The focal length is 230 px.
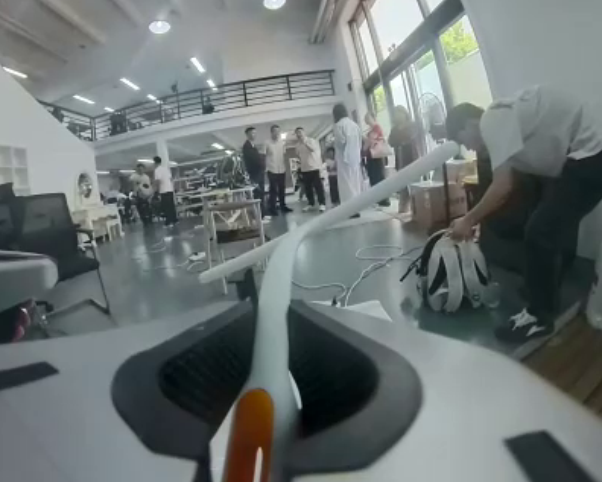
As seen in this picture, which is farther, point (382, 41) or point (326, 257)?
point (382, 41)

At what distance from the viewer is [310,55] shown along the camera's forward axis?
4766mm

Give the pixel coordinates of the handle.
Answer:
(269, 306)

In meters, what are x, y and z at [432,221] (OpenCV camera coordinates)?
(1.459, -0.171, 2.415)

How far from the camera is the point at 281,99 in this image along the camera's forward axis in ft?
16.73

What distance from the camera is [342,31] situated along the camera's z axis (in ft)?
12.43

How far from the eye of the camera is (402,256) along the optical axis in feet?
6.45

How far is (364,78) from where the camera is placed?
4.20 metres

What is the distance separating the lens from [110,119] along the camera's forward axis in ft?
15.51

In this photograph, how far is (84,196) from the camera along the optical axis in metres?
3.57

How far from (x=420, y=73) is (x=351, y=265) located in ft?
10.13

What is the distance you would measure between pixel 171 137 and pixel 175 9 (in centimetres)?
345.4

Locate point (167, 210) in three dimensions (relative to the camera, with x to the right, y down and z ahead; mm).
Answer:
(-2966, -588, 4620)

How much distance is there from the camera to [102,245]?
351.4 centimetres

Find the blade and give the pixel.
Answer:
(389,186)

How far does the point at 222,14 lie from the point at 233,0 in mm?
717

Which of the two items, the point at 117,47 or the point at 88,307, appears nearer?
the point at 88,307

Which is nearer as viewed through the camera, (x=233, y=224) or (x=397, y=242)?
(x=233, y=224)

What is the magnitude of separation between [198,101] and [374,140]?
477.6cm
